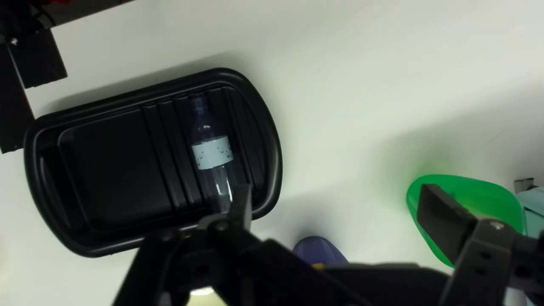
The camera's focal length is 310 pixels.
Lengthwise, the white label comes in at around 3.5 centimeters.
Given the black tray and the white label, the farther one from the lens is the black tray.
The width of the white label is 2.5 centimeters.
